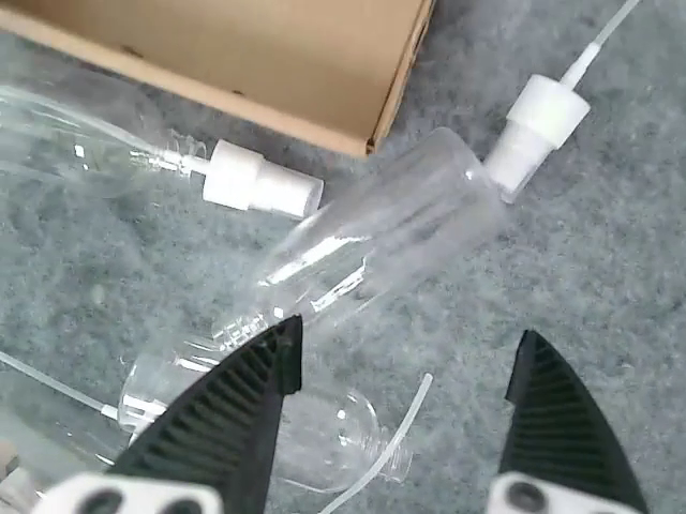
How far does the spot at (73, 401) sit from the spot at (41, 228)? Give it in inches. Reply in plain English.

I'd say 3.1 inches.

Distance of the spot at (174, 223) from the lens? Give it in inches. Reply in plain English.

It's about 7.9 inches away.

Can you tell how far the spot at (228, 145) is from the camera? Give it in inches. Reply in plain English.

About 7.0 inches.

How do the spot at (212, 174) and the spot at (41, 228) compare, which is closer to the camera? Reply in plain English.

It looks like the spot at (212, 174) is nearer.

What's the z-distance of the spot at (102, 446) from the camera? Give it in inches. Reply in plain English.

Close to 8.7 inches.

